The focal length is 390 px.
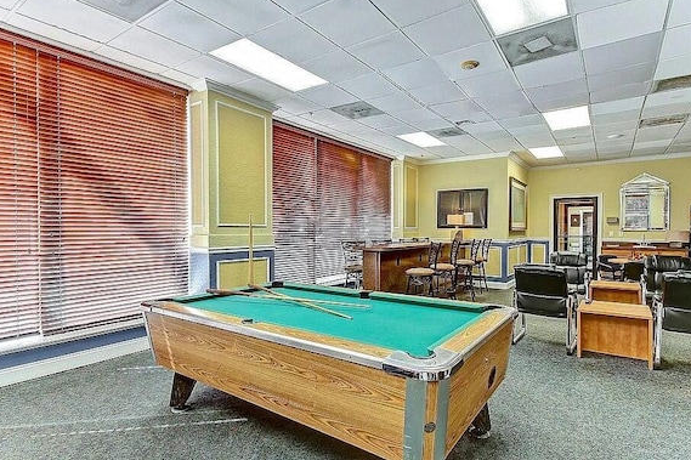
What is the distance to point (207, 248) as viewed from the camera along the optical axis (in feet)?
14.3

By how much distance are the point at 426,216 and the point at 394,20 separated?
635 cm

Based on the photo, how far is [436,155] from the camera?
8333 millimetres

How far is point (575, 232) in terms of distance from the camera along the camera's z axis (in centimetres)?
939

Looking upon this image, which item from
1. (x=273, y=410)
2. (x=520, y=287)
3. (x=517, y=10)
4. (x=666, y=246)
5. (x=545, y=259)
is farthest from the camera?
(x=545, y=259)

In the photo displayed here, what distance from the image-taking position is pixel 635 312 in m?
3.49

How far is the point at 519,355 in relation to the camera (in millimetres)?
3766

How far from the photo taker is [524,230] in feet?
30.2

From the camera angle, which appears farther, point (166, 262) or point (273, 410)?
point (166, 262)

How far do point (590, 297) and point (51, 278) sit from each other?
18.4ft

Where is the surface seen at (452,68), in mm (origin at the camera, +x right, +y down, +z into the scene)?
(1079, -1626, 3896)

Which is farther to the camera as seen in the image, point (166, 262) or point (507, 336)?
point (166, 262)

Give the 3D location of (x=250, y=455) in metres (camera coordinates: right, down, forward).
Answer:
(-0.52, 1.23, 2.12)

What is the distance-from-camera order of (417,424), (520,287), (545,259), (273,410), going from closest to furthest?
(417,424) → (273,410) → (520,287) → (545,259)

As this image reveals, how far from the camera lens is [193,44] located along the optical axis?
11.3ft

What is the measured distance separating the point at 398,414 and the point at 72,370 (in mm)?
3371

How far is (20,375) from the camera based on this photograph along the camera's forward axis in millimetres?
3207

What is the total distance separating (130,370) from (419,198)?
7.02m

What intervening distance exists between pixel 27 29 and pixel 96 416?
3.07 meters

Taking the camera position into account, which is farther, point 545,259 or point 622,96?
point 545,259

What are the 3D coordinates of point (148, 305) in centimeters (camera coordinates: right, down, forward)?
(-125, 48, 250)

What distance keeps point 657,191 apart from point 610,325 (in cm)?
646

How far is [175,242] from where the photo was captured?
14.5 feet
